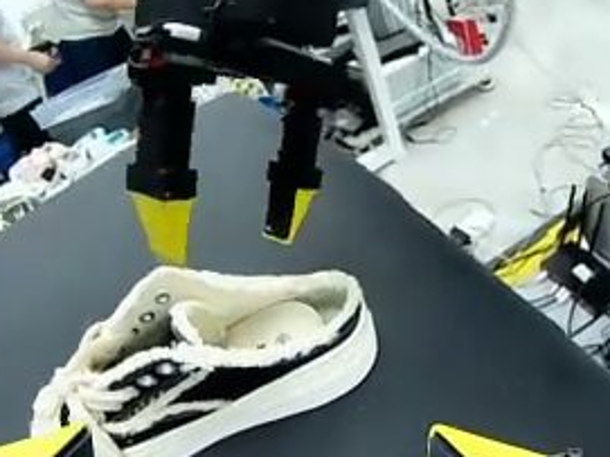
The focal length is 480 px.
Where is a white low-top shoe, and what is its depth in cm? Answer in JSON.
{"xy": [214, 368], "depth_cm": 25.0}
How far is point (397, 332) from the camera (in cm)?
31.2
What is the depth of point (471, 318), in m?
0.294
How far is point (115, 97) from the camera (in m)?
1.503
